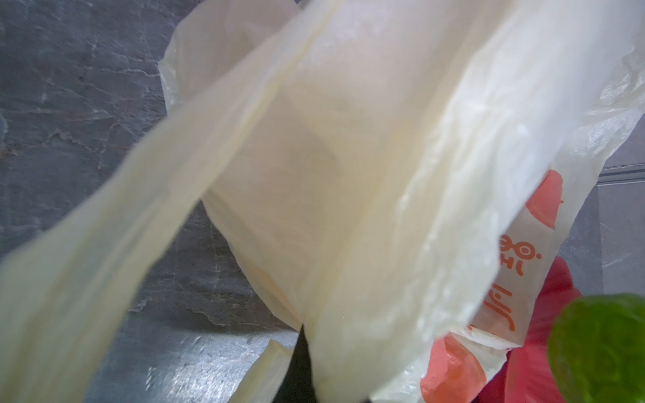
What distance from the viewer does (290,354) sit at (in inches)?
5.11

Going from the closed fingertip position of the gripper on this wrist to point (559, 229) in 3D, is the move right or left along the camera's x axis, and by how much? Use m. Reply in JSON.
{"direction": "right", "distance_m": 0.184}

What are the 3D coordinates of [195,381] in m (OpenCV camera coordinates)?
(-0.065, 0.091, 0.116)

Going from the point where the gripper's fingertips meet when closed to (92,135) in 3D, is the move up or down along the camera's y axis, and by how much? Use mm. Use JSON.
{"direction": "up", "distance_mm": 75}

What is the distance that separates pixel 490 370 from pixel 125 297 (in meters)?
0.213

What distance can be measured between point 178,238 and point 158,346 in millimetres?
49

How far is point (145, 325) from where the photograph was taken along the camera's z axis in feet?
0.357

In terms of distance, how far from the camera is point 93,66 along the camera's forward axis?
0.357ft

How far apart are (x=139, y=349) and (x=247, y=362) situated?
0.053 meters

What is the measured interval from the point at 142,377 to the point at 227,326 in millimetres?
39

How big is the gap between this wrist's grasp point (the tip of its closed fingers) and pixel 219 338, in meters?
0.068

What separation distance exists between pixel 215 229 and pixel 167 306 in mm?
41

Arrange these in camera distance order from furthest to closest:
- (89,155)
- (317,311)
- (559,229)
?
(559,229)
(89,155)
(317,311)

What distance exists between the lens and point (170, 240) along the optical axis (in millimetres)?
117

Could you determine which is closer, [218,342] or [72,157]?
[72,157]

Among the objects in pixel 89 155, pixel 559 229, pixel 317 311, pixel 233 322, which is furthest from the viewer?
pixel 559 229

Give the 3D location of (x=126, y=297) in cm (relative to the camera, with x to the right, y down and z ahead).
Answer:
(-9.0, 4.5, 10.4)

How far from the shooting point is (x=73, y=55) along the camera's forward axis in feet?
0.347

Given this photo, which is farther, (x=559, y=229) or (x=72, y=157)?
(x=559, y=229)

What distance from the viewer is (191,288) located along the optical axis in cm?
12.0

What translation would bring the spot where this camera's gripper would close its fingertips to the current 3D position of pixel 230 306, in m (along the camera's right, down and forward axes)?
(-0.052, 0.010, 0.034)

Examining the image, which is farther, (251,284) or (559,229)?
(559,229)

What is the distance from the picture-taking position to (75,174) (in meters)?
0.102

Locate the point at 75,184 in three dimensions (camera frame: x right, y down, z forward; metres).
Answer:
(-0.112, -0.003, 0.102)

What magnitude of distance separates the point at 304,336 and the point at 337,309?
14mm

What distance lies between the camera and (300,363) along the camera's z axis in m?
0.065

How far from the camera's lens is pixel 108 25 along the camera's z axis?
0.113 m
